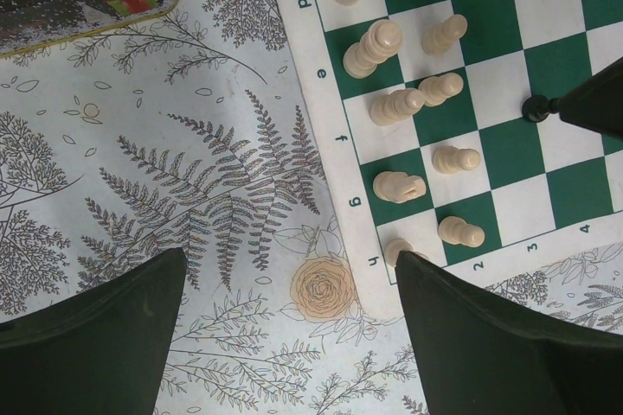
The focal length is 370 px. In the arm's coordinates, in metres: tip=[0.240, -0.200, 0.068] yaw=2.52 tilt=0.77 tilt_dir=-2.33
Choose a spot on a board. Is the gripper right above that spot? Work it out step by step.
Board: pixel (559, 194)
Going straight down, the gripper lands at: (279, 231)
Gap right in the picture ≈ 0.173 m
Gap up in the picture ≈ 0.021 m
Picture right, in the arm's axes = (cos(yaw), sin(yaw)) = (cos(2.52), sin(2.52)) = (-0.813, 0.582)
Picture up, in the arm's axes = (-sin(yaw), cos(yaw)) = (-0.582, -0.813)
Move = gap right × picture right + gap up × picture up = 0.173 × (-0.813, 0.582) + 0.021 × (-0.582, -0.813) = (-0.153, 0.084) m
Target = tip + move = (0.240, -0.200) + (-0.153, 0.084) = (0.087, -0.116) m
Length of the move = √((-0.153)² + 0.084²) = 0.175 m
Lined up (within 0.02 m)? 0.175 ≥ 0.02, so no
